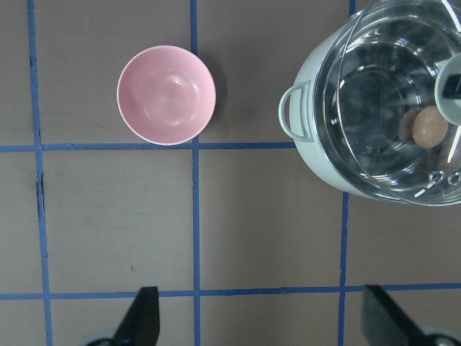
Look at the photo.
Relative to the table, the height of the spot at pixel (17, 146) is 0 millimetres.
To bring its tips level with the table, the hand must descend 366 millimetres.
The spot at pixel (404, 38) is 79 millimetres above the table.
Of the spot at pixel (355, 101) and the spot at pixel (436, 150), the spot at pixel (436, 150) is higher.
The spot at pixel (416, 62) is 55 millimetres above the table.
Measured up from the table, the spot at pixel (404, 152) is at 46 millimetres.
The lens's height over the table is 520 millimetres.
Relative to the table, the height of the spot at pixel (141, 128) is 41 millimetres.
